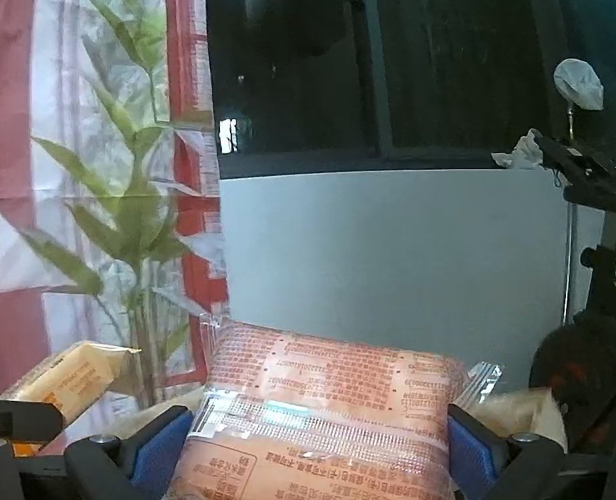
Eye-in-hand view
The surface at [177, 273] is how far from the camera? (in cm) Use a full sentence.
The surface at [177, 273] is at a depth of 85.2 centimetres.

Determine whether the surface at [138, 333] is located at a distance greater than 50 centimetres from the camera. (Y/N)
Y

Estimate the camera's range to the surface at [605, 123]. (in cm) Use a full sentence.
Measured from the camera, the surface at [605, 123] is 149.7 centimetres away.

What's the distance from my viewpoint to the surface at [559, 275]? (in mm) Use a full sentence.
The surface at [559, 275] lies at roughly 1514 millimetres from the camera.

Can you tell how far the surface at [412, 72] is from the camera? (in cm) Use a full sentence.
Measured from the camera, the surface at [412, 72] is 156.4 centimetres away.

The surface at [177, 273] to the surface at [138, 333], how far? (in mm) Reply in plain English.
Straight-line distance, the surface at [177, 273] to the surface at [138, 333]: 132 millimetres.

